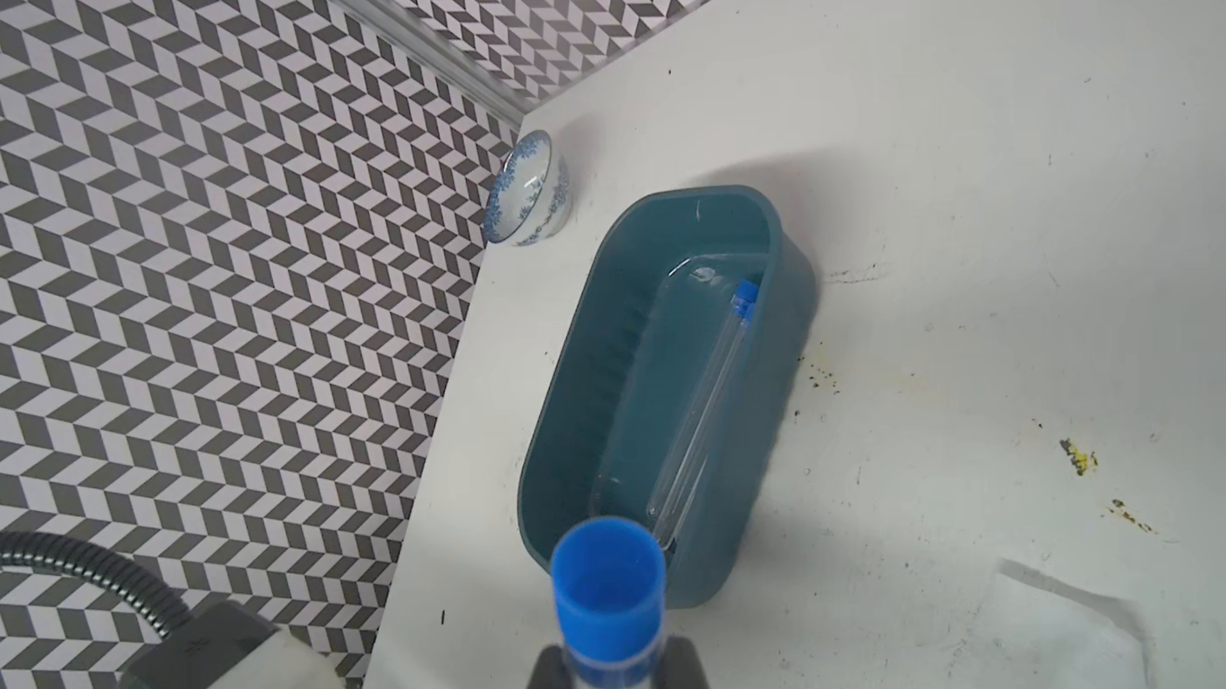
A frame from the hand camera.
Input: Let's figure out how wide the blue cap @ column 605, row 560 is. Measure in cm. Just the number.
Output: 1.4
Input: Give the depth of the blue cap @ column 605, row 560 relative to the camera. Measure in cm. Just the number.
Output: 7.7
